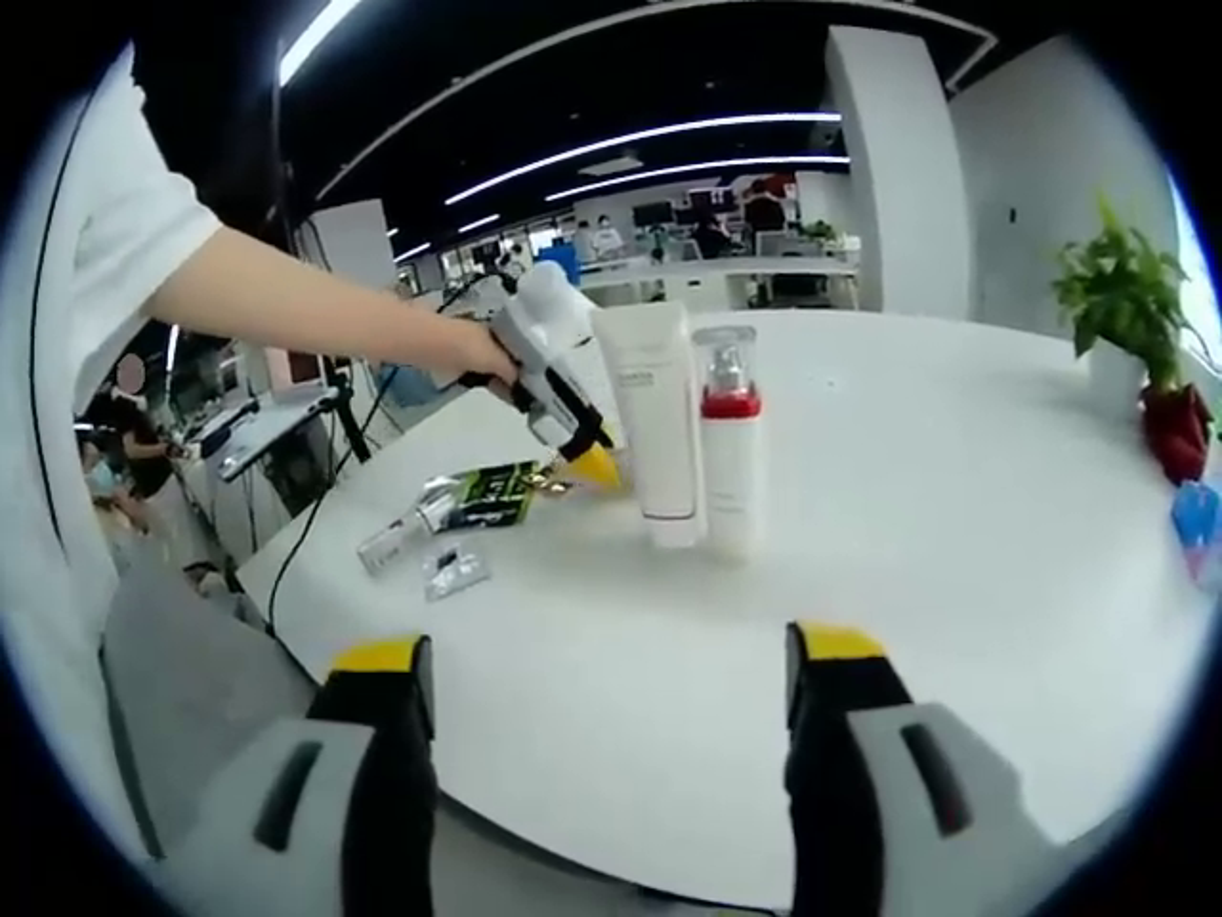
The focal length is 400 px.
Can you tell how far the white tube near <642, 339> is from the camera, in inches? 9.3 inches
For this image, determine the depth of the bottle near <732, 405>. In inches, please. 8.9 inches
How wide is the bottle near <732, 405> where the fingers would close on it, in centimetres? 3.9 centimetres
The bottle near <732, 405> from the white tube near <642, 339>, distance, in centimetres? 6.7 centimetres
